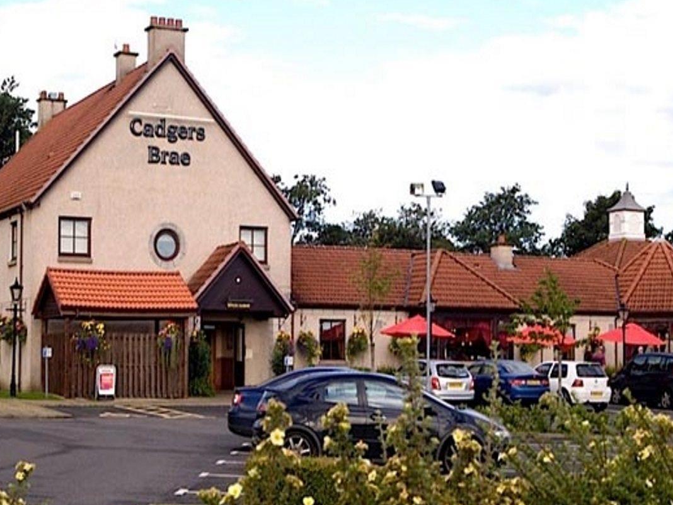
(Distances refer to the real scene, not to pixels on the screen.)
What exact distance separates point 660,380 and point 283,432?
34335mm

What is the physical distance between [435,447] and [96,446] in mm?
18371

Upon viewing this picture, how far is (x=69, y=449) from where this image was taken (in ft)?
77.5

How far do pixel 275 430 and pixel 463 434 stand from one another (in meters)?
1.27

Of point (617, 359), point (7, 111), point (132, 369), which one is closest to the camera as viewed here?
point (132, 369)

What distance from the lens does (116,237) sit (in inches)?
1672

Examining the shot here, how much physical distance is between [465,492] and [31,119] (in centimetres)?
7208

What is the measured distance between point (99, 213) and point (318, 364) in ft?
30.8

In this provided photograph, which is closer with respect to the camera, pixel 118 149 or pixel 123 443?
pixel 123 443

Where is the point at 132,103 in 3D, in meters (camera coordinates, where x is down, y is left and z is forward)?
(-4.76, 6.50, 42.62)

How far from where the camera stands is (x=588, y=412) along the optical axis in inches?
454

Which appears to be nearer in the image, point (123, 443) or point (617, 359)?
point (123, 443)

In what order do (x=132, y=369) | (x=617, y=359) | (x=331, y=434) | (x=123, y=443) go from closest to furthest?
1. (x=331, y=434)
2. (x=123, y=443)
3. (x=132, y=369)
4. (x=617, y=359)

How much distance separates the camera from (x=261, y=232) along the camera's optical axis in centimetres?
4519

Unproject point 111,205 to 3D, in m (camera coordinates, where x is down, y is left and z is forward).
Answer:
(-1.48, 7.13, 42.41)

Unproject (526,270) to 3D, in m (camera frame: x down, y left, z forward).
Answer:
(0.71, -7.66, 53.51)

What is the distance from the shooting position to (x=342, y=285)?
158ft

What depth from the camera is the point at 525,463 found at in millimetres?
7118

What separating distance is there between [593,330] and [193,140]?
17899 millimetres

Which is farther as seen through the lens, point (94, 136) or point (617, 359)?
point (617, 359)

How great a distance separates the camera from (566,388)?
36.2 meters

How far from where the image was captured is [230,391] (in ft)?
145

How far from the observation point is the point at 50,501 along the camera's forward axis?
16.2 m
